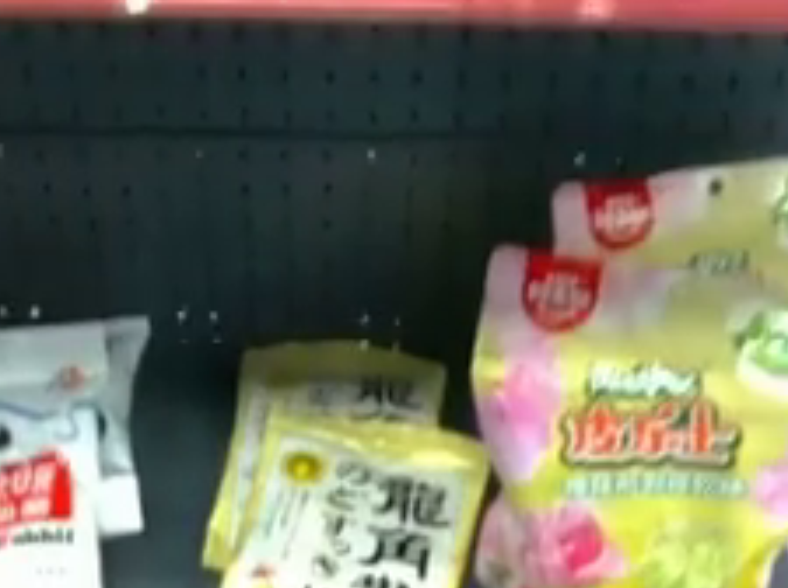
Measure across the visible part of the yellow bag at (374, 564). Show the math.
Real size ≈ 12.1 cm
Edges: (244, 537), (460, 582)
Size in the image = √((460 − 244)² + (582 − 537)²) = 221 px
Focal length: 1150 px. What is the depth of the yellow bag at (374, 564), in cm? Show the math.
Distance from the camera = focal length × real size ÷ size in the image = 1150 × 12.1 ÷ 221 = 63.0 cm
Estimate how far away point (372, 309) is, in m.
0.773
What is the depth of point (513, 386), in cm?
55.4
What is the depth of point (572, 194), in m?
0.570
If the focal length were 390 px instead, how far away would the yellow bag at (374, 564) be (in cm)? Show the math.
Distance from the camera = focal length × real size ÷ size in the image = 390 × 12.1 ÷ 221 = 21.4 cm
